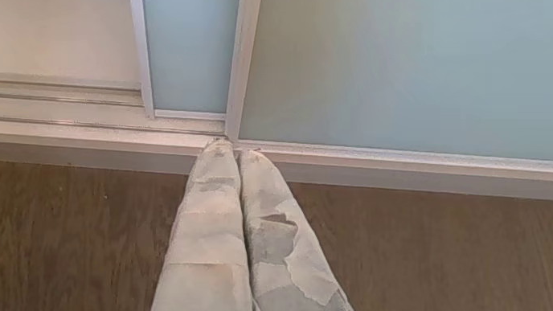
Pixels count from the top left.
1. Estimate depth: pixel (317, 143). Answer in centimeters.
73.4 cm
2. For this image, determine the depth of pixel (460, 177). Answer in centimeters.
80.0 cm
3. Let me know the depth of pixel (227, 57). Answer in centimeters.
62.9 cm
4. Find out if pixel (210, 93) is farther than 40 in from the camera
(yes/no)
No
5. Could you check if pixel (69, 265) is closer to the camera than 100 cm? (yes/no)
Yes
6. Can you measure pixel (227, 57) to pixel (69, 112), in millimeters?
265 mm
